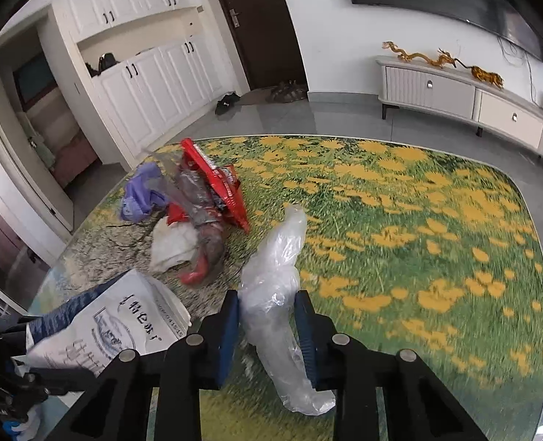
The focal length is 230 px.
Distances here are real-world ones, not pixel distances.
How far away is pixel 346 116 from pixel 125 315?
1.59 metres

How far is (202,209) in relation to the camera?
16.1 centimetres

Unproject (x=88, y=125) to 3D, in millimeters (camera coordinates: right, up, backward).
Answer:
(-1730, 961, -1491)

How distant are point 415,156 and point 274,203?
164 mm

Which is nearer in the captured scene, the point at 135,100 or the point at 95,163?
the point at 135,100

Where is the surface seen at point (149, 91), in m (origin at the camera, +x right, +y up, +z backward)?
(-1.053, 1.164, -1.549)

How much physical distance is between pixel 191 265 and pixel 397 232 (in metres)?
0.16

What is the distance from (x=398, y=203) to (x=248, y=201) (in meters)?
0.13

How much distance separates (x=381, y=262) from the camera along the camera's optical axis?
13.3 cm

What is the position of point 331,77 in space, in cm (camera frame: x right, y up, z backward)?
(46.6, 112.0, -146.1)

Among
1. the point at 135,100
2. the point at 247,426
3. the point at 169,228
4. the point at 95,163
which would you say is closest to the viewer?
the point at 247,426

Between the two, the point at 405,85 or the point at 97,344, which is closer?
the point at 97,344

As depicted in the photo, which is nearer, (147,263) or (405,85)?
(147,263)

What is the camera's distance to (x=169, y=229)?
187 mm

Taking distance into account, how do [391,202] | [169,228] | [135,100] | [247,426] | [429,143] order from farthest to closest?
[135,100], [429,143], [169,228], [391,202], [247,426]

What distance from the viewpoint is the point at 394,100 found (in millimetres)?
1111

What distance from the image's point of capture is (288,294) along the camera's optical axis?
10.5 centimetres

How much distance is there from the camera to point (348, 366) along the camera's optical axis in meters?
0.06

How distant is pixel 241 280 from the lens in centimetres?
11.4

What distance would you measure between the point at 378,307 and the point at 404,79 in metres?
1.43

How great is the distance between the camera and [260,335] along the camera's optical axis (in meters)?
0.10

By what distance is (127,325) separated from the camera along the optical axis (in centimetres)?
9.1

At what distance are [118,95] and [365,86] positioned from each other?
75.41 inches
